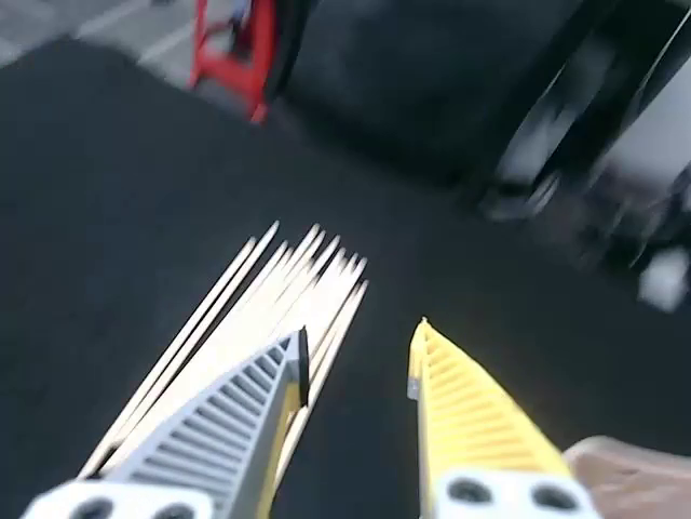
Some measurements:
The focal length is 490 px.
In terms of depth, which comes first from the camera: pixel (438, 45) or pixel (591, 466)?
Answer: Pixel (591, 466)
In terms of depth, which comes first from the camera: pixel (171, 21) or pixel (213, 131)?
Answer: Pixel (213, 131)
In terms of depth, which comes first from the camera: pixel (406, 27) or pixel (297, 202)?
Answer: Pixel (297, 202)
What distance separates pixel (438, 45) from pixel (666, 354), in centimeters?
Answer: 46 centimeters
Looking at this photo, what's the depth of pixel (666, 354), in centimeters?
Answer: 40 centimeters
